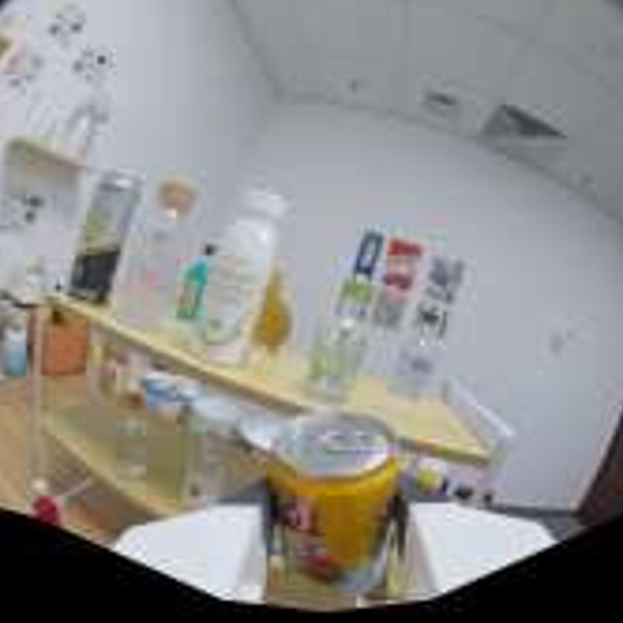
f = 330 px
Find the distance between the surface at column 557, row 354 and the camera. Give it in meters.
around 1.83 meters
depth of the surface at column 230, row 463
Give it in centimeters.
around 40 centimeters
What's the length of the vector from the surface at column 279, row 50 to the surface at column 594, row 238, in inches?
around 104 inches
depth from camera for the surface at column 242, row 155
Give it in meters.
around 2.08 meters
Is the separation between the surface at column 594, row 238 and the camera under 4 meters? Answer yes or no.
yes
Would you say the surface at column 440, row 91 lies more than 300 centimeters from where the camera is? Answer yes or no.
no
